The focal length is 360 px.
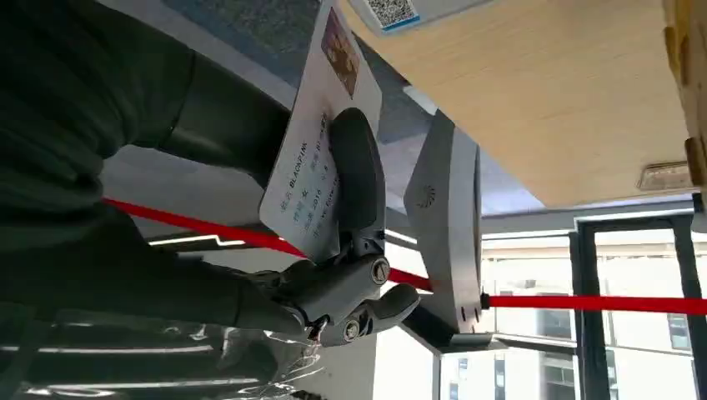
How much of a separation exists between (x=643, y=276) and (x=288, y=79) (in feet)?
10.53

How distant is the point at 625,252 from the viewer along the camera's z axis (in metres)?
3.04

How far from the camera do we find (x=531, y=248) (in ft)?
11.55

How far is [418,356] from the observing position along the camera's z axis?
3.40m

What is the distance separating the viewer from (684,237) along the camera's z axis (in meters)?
2.77

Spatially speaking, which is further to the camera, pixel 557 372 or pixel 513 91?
pixel 557 372

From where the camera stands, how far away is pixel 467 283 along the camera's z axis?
1.26 m

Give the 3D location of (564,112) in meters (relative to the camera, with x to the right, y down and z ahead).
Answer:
(0.188, -0.081, 0.322)

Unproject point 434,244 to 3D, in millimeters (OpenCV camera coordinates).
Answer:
(280, 147, 1255)

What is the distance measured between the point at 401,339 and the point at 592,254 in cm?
182.6

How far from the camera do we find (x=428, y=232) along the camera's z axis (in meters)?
1.28

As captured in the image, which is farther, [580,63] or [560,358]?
[560,358]

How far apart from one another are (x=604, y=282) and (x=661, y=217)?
682 millimetres

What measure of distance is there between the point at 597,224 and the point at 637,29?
347.9 centimetres

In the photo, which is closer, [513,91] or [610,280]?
[513,91]

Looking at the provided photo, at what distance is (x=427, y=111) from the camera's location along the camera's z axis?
1664mm

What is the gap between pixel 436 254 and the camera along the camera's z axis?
1.24 m

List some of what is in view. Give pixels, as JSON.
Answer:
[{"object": "white printed card", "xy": [321, 137]}]
